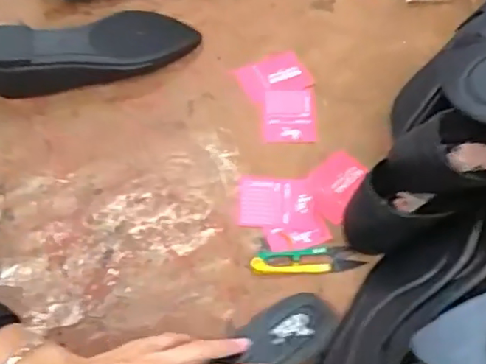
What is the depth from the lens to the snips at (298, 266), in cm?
52.8
